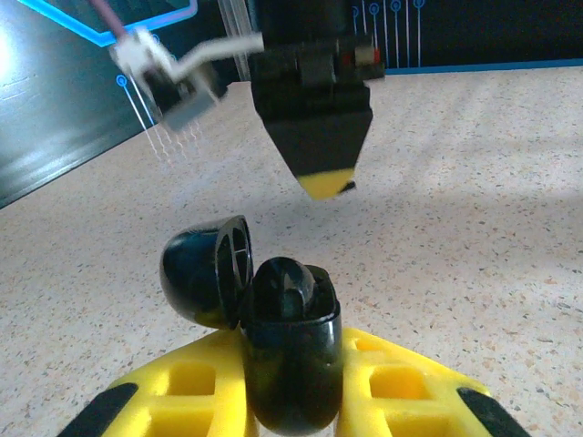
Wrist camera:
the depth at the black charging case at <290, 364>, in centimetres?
6.1
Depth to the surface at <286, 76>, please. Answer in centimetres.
17.6
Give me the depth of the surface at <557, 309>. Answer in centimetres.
18.4
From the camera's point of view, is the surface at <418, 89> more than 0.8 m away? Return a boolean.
false
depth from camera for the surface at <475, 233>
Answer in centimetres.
24.2
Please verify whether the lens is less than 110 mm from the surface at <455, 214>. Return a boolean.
false
